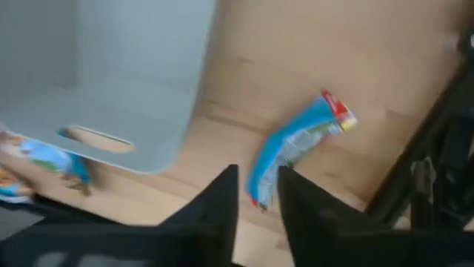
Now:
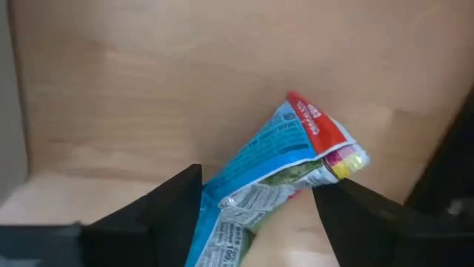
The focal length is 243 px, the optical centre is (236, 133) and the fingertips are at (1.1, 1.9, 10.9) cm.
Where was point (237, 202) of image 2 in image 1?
[292, 141]
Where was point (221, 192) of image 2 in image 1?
[284, 133]
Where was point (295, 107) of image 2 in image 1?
[324, 96]
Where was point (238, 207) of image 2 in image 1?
[292, 143]
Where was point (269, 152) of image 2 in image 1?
[311, 115]
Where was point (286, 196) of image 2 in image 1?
[317, 140]
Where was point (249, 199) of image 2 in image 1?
[298, 140]
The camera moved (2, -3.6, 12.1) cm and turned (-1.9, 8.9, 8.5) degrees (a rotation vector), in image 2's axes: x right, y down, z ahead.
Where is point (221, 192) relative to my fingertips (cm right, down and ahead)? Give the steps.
In image 1: (284, 133)
Lens distortion: small
Corrected for the turn = (284, 133) rotated by (1.9, -8.9, -8.5) degrees = (245, 121)
Shift in y = 121 − 192 = -71 px
Pixels from centre = 121 − 133 = -12 px
Depth = (focal length × move down − pixels from centre × move ahead) ÷ shift = (243 × (-3.6) − (-12) × 12.1) ÷ (-71) = (-874.8 − (-145.2)) ÷ (-71) = -729.6 ÷ (-71) = 10.3 cm
Right of the camera = (x − centre x) × depth ÷ focal length = (221 − 236) × 10.3 ÷ 243 = -0.6 cm
Down from the camera = (y − centre y) × depth ÷ focal length = (192 − 133) × 10.3 ÷ 243 = 2.5 cm
From the fingertips = (right, down, depth) − fingertips = (-0.6, 2.5, 10.3) − (1.1, 1.9, 10.9) = (-1.7, 0.6, -0.6) cm
Between the fingers? yes
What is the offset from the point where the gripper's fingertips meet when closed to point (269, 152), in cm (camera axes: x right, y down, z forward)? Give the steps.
In image 1: (311, 115)
Lens distortion: small
Corrected for the turn = (311, 115) rotated by (1.9, -8.9, -8.5) degrees = (268, 100)
Shift in y = 100 − 152 = -52 px
Pixels from centre = 100 − 133 = -33 px
Depth = (focal length × move down − pixels from centre × move ahead) ÷ shift = (243 × (-3.6) − (-33) × 12.1) ÷ (-52) = (-874.8 − (-399.3)) ÷ (-52) = -475.5 ÷ (-52) = 9.1 cm
Right of the camera = (x − centre x) × depth ÷ focal length = (269 − 236) × 9.1 ÷ 243 = 1.2 cm
Down from the camera = (y − centre y) × depth ÷ focal length = (152 − 133) × 9.1 ÷ 243 = 0.7 cm
From the fingertips = (right, down, depth) − fingertips = (1.2, 0.7, 9.1) − (1.1, 1.9, 10.9) = (0.1, -1.2, -1.8) cm
Between the fingers? maybe
